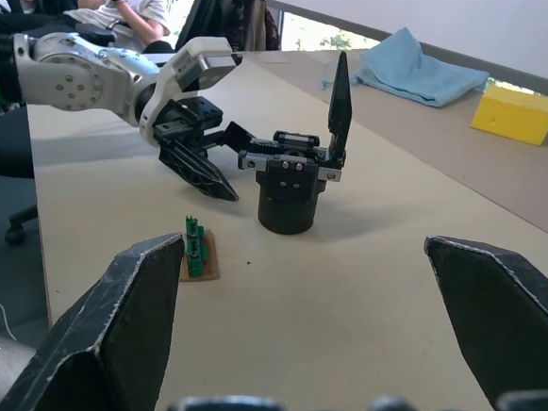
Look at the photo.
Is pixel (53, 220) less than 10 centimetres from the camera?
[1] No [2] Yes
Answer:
[1]
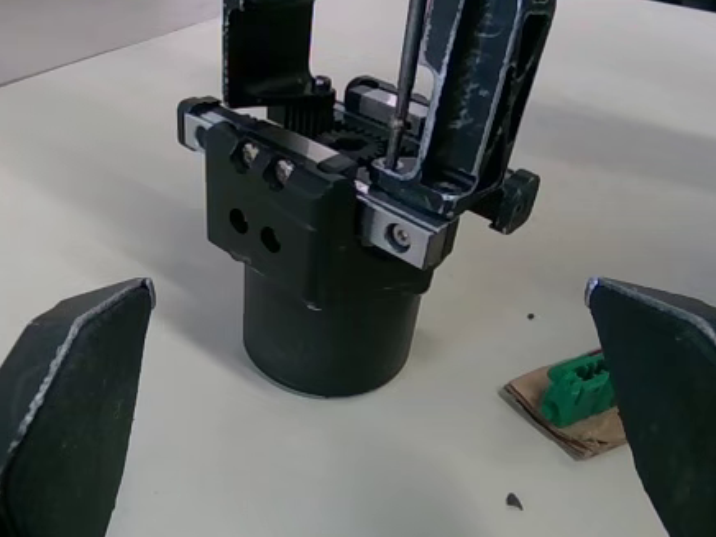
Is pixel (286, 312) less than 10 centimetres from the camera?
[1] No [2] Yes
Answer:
[1]
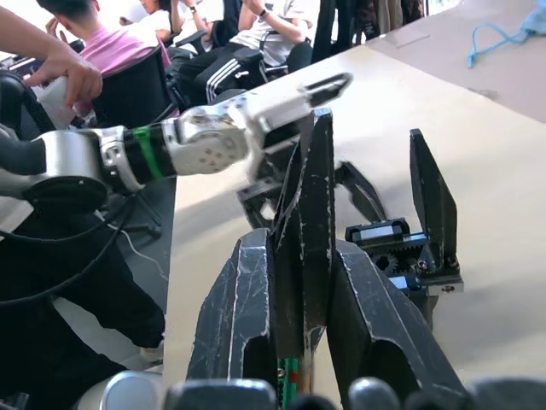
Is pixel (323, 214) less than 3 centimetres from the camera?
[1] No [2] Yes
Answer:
[1]
